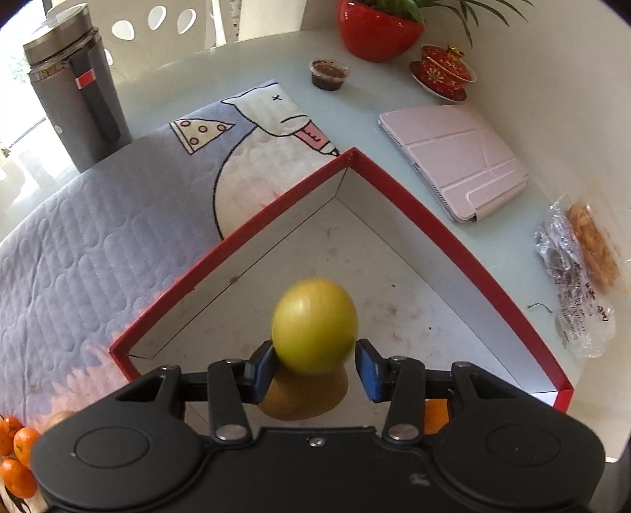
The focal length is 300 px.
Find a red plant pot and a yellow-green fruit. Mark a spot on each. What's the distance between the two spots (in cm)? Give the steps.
Red plant pot: at (375, 36), depth ≈ 35.1 cm
Yellow-green fruit: at (314, 323), depth ≈ 12.2 cm
Offset in the image plane ≈ 41.9 cm
Depth offset = 35.1 − 12.2 = 22.9 cm
Distance = √(offset in the image plane² + depth offset²) = √(41.9² + 22.9²) = 47.7 cm
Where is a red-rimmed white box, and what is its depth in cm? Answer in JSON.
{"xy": [349, 225], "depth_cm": 25.8}
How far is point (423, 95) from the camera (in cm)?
40.4
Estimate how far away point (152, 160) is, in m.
0.231
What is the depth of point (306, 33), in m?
0.414
